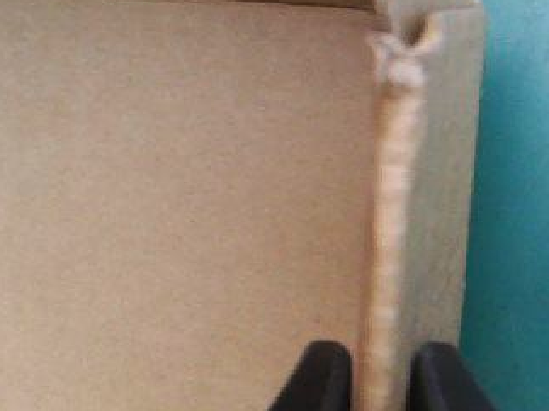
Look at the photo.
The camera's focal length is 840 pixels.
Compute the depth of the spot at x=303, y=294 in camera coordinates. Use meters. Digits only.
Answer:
0.211
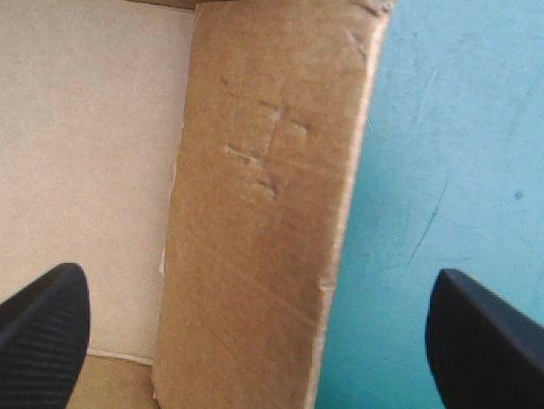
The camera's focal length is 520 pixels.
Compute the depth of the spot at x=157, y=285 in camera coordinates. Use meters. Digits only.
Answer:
0.262
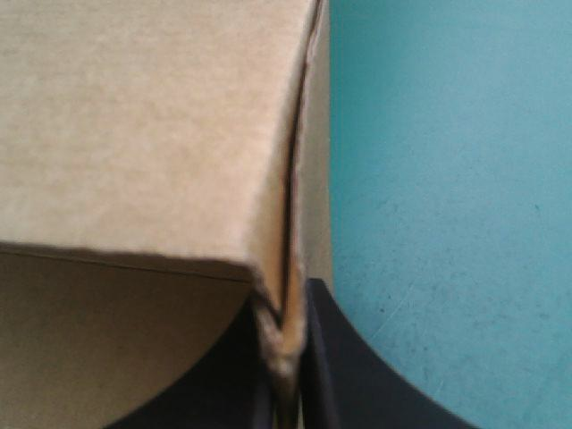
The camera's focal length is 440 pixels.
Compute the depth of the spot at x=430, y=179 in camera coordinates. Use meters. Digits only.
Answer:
0.303
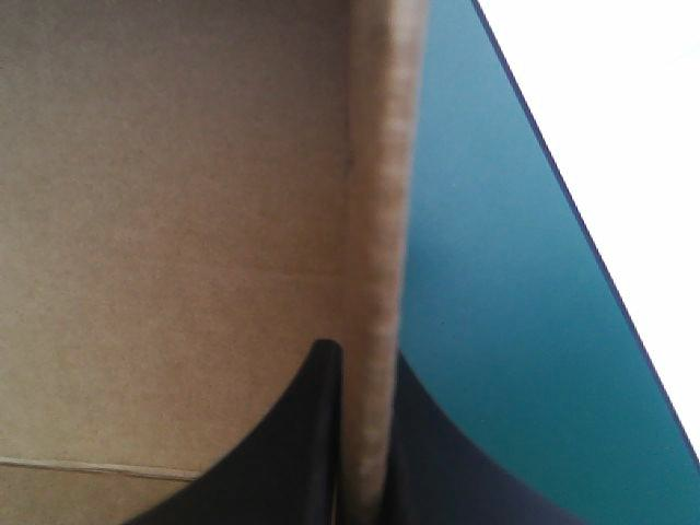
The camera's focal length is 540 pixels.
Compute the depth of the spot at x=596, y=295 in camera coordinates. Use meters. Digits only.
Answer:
0.220
